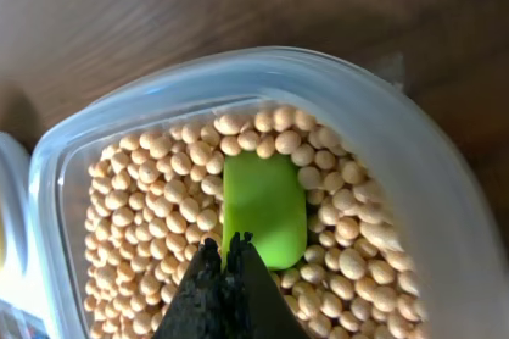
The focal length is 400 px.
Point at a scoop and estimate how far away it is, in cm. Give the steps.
Position in the image: (264, 212)
Edge pixels: (224, 210), (305, 210)
Apparent size = 305 - 224 = 81 px
Real size ~ 2.2 cm
Distance from the camera = focal length * real size / apparent size = 400 * 2.2 / 81 = 10.9 cm
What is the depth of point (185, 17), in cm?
19.2
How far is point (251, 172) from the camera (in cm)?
11.2
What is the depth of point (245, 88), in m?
0.085
